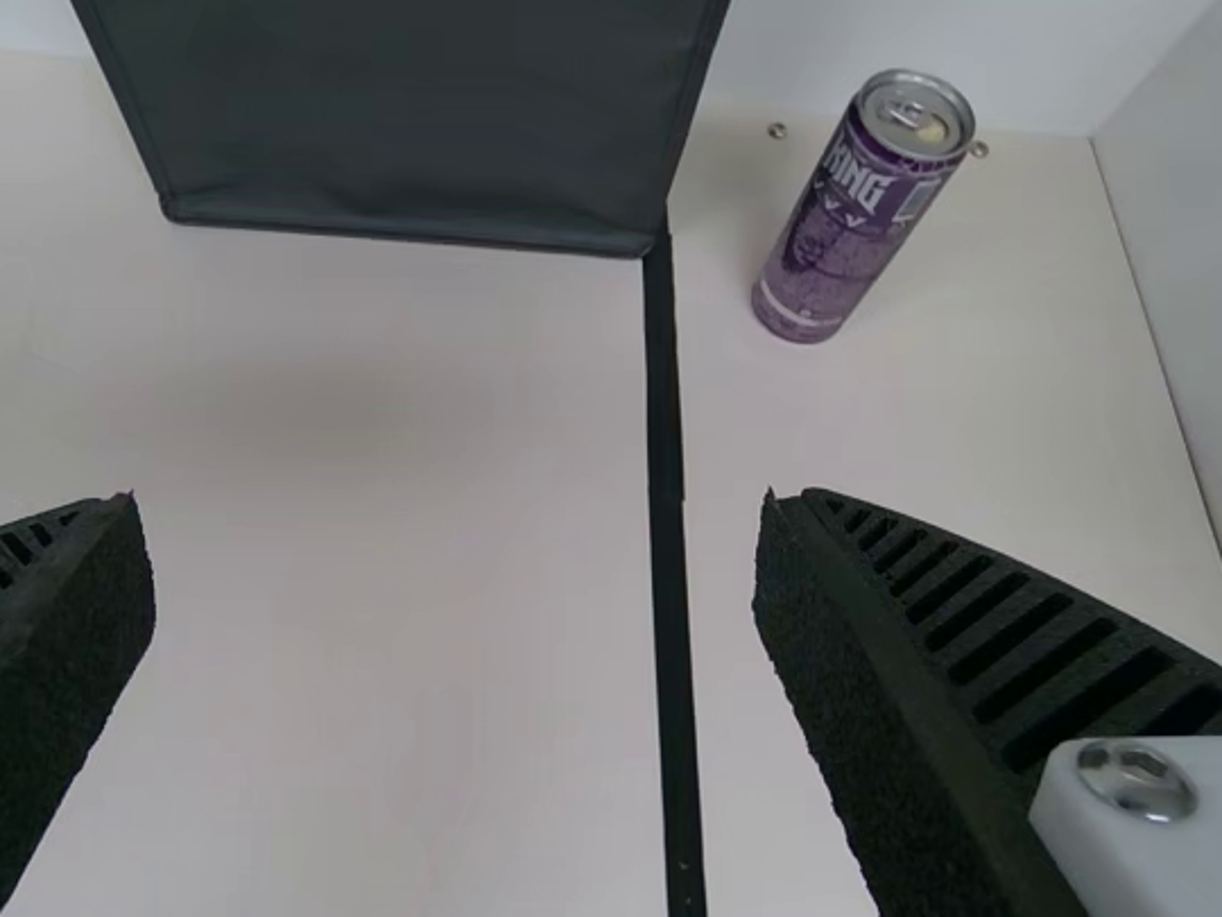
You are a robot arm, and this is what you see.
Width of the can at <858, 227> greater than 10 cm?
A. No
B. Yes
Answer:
A.
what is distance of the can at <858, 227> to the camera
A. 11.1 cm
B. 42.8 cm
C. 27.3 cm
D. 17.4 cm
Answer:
B.
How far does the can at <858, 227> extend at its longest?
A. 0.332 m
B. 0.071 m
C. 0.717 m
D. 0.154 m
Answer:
D.
